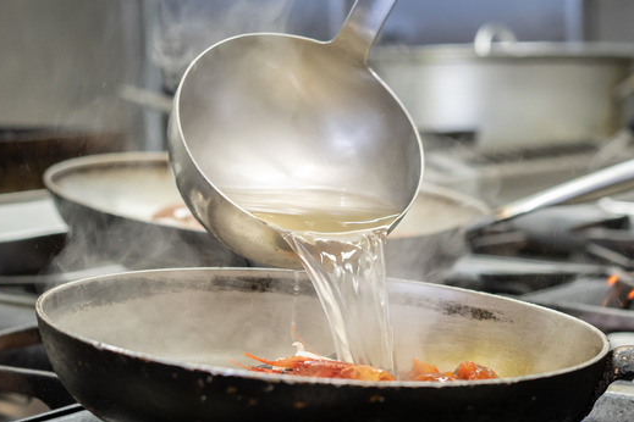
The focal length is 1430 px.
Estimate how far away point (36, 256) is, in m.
1.10
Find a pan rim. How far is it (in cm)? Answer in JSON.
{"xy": [303, 379], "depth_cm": 60.0}
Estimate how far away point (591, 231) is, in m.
1.35
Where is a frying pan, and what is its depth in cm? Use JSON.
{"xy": [154, 244], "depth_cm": 93.5}
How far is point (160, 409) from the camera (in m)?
0.62
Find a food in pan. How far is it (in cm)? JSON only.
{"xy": [362, 372], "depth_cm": 69.4}
